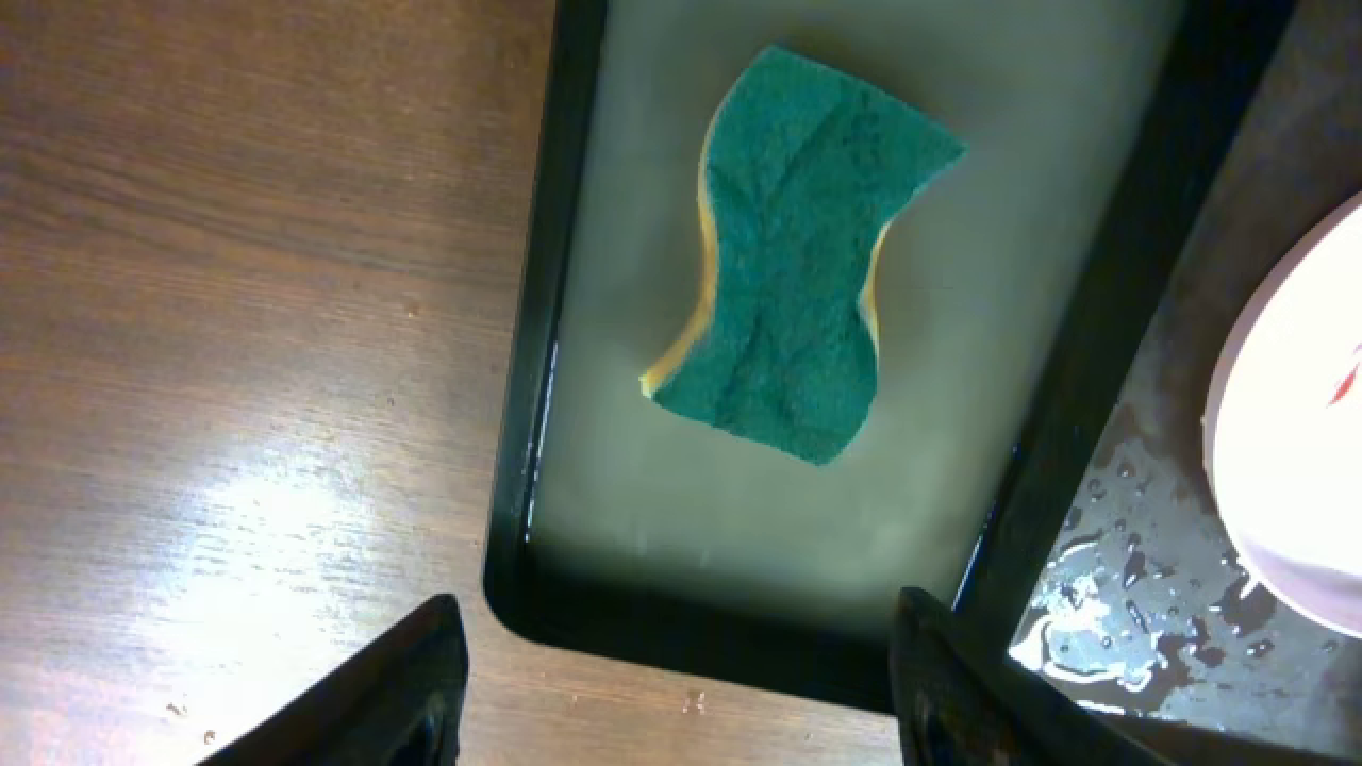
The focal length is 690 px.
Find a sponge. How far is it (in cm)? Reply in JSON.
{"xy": [820, 156], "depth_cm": 20.2}
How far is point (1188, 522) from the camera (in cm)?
26.3
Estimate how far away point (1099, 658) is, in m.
0.284
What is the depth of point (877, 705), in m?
0.258
